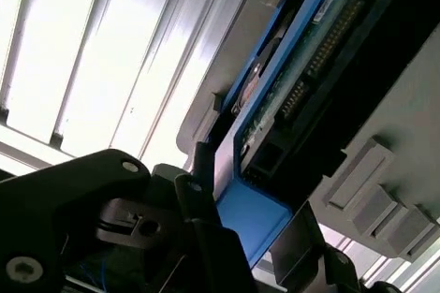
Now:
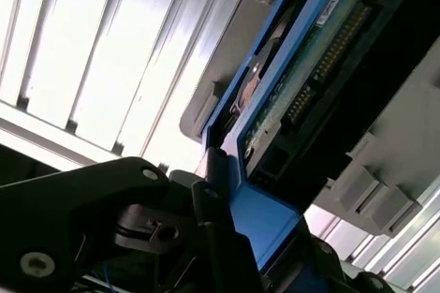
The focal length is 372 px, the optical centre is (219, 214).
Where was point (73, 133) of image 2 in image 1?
[58, 148]
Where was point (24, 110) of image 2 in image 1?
[4, 123]
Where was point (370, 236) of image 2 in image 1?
[383, 258]
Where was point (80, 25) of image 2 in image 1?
[63, 29]
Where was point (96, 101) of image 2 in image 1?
[84, 113]
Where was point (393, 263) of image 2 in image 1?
[410, 284]
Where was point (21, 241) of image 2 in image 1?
on the gripper
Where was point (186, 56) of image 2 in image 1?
[183, 63]
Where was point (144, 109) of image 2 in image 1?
[137, 122]
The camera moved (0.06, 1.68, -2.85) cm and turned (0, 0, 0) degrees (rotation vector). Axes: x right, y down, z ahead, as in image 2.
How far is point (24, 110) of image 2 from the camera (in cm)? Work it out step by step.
In image 1: (4, 123)
Lens distortion: small
Corrected for the turn = (4, 123) rotated by (0, 0, 0) degrees = (4, 123)
Disparity in x = 4 - 24 = -20 px
Pixels from centre = 4 - 219 = -215 px
Depth = (focal length * move right - pixels from centre * move ahead) / disparity = (372 * 0.06 - (-215) * (-2.85)) / (-20) = (22.32 - 612.75) / (-20) = -590.43 / (-20) = 29.5 cm
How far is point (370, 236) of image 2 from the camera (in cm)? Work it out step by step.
In image 1: (383, 258)
Lens distortion: small
Corrected for the turn = (383, 258) rotated by (0, 0, 0) degrees = (383, 258)
Disparity in y = 258 - 236 = 22 px
Pixels from centre = 258 - 214 = 44 px
Depth = (focal length * move down - pixels from centre * move ahead) / disparity = (372 * 1.68 - 44 * (-2.85)) / 22 = (624.96 - (-125.4)) / 22 = 750.36 / 22 = 34.1 cm
